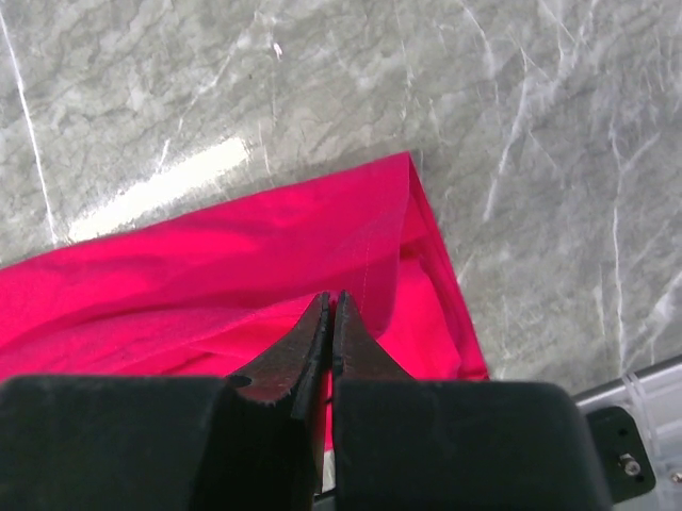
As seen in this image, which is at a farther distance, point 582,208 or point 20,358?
point 20,358

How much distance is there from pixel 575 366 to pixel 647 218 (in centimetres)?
10.4

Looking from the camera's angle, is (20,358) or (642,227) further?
(20,358)

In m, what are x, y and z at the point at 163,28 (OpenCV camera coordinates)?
(-0.105, -0.127, 0.234)

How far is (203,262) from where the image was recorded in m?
0.261

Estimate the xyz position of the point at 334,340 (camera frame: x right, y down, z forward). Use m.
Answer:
(-0.004, 0.021, 0.103)

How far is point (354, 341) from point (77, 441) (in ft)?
0.235

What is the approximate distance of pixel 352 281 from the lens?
25.5cm

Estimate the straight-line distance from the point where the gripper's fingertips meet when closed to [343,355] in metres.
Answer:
0.059

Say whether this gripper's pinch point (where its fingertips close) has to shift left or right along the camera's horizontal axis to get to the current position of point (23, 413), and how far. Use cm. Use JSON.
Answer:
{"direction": "left", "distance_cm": 2.0}

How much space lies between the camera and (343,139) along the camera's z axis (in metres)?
0.245

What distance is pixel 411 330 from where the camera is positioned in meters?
0.261

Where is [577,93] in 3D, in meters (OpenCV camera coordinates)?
(0.129, -0.091, 0.235)

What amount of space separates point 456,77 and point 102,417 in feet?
0.805

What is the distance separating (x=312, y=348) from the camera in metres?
0.095

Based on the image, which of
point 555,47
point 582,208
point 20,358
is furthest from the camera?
point 20,358

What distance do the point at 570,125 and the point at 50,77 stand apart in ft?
0.996

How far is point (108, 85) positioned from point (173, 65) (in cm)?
4.1

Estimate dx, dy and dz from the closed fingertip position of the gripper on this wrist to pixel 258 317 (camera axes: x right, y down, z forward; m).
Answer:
(-0.051, 0.022, 0.112)

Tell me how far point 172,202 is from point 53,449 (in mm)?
248

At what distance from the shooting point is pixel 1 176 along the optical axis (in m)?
0.257

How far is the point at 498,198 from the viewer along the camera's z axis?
0.251 m

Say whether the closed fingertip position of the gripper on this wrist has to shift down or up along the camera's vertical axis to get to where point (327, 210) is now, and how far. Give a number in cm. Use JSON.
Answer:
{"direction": "up", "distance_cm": 4.4}

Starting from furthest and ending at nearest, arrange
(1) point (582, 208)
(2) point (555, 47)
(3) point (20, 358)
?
(3) point (20, 358) → (1) point (582, 208) → (2) point (555, 47)

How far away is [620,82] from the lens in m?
0.233

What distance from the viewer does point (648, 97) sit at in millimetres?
235
